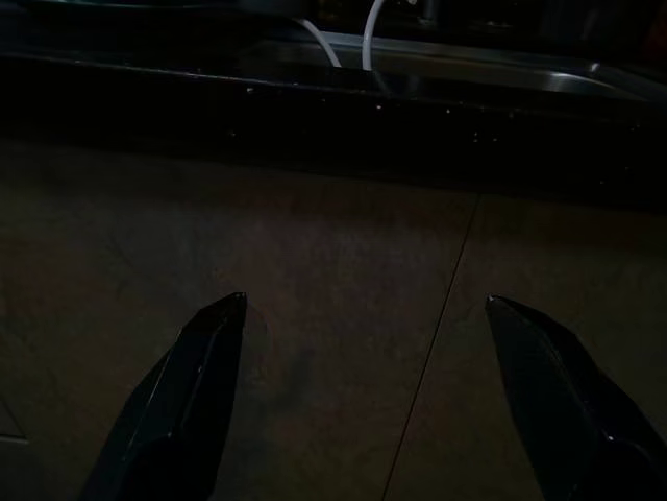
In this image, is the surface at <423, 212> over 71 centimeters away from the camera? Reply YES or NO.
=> NO
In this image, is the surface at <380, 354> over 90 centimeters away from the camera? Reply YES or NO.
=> NO
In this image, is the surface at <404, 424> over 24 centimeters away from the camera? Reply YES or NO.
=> YES
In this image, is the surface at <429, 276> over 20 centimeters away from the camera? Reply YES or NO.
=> YES
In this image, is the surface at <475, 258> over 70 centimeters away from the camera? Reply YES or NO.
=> NO
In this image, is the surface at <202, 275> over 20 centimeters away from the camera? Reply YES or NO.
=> YES
